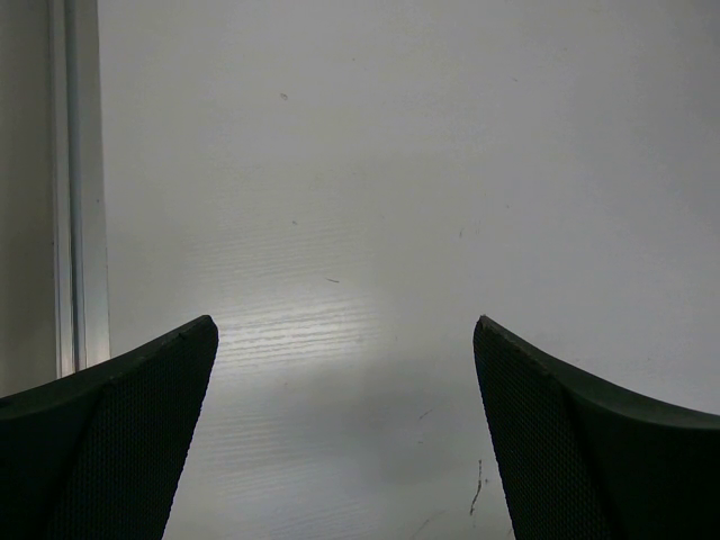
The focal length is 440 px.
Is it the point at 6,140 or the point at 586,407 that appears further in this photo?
the point at 6,140

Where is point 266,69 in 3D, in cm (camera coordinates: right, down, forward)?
(-8.2, -17.9, 38.4)

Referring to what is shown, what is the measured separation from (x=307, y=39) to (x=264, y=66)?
4.7 cm

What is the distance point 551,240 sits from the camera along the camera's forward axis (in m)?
0.379

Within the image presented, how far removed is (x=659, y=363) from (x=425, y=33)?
35.7cm

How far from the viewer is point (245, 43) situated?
1.271ft

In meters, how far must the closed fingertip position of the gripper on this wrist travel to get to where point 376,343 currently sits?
0.202

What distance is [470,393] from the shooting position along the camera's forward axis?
1.137 ft

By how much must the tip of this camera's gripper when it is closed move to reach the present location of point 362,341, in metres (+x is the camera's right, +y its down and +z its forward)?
(0.008, 0.036, 0.197)

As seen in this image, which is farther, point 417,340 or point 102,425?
point 417,340

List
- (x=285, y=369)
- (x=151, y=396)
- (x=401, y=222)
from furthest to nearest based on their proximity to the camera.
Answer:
(x=401, y=222) → (x=285, y=369) → (x=151, y=396)

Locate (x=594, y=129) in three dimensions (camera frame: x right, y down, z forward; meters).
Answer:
(0.217, -0.133, 0.405)

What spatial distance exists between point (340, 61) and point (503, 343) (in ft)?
1.147

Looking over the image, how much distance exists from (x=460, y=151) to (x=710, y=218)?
0.239 m

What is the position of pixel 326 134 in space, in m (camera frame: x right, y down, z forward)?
(-0.028, -0.119, 0.377)

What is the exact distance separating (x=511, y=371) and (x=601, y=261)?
321 millimetres

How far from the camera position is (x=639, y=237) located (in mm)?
388

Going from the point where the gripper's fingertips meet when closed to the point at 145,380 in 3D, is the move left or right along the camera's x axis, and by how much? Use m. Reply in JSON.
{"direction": "left", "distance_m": 0.043}

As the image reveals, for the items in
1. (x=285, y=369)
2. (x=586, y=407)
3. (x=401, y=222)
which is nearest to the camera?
(x=586, y=407)

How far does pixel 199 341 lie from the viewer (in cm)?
13.3

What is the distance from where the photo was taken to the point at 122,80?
369mm

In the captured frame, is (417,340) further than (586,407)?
Yes

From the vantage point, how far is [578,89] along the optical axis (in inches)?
16.23

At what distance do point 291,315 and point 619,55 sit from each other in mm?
399

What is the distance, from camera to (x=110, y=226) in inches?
13.54

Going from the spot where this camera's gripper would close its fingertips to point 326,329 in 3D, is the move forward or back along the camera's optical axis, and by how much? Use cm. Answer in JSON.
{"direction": "forward", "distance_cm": 19.6}

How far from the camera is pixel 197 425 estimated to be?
12.66 inches
